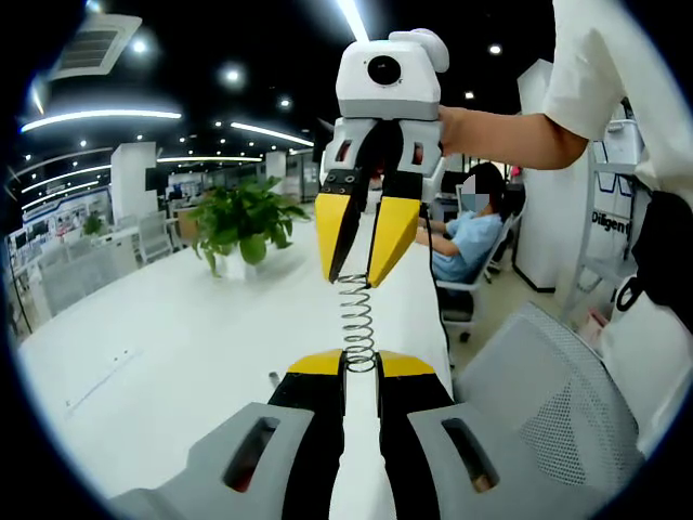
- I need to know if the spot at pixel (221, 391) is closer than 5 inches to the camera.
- No
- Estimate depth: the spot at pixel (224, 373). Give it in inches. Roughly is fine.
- Approximately 11 inches
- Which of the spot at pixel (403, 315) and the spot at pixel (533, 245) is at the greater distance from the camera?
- The spot at pixel (533, 245)
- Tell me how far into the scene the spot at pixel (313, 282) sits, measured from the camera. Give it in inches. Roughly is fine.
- Approximately 25 inches
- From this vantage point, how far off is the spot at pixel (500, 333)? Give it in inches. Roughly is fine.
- Approximately 10 inches
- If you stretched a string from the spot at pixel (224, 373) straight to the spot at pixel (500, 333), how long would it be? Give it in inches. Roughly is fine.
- Approximately 16 inches
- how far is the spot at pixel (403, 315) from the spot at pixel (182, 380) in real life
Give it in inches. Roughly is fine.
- Approximately 18 inches
